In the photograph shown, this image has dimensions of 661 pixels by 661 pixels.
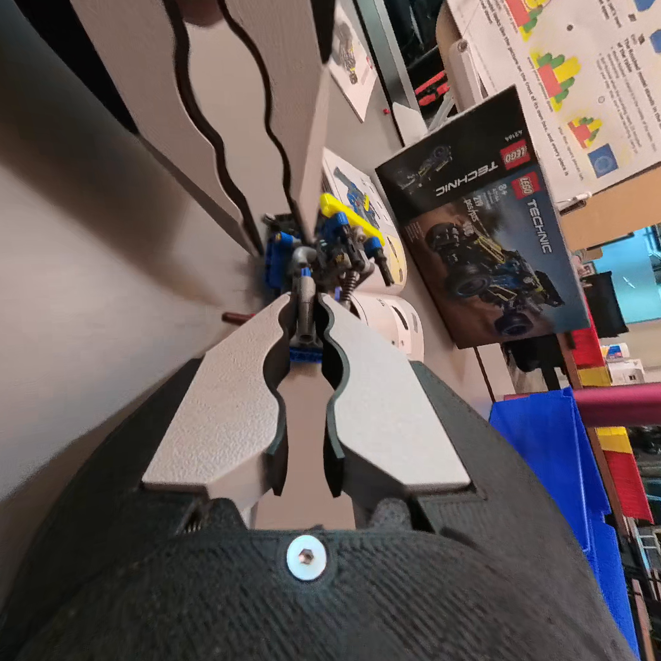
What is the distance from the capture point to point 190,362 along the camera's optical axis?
9.1 centimetres

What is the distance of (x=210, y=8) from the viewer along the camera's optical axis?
125mm

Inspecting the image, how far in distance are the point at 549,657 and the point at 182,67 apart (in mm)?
161

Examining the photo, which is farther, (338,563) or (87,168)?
(87,168)

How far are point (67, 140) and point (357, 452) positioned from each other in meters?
0.166

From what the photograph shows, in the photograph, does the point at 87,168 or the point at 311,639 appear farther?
the point at 87,168

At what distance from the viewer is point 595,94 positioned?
398mm

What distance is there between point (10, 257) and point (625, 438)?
2.173m

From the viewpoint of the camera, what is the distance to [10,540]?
94 mm

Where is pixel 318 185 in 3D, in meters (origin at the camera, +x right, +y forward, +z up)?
(-0.005, 0.137, 0.060)

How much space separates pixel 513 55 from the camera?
396mm

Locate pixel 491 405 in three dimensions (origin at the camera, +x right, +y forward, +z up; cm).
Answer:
(24.8, 54.2, -11.6)

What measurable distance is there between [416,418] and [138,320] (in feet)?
0.395

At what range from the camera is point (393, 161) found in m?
0.363

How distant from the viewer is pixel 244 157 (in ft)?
0.700

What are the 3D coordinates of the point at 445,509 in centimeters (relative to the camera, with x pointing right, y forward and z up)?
(2.0, 6.2, -3.2)

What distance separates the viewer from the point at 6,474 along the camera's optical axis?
9.6 cm

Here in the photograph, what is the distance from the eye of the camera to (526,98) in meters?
0.403

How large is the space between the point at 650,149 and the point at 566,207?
0.101 meters

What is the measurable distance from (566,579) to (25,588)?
82mm
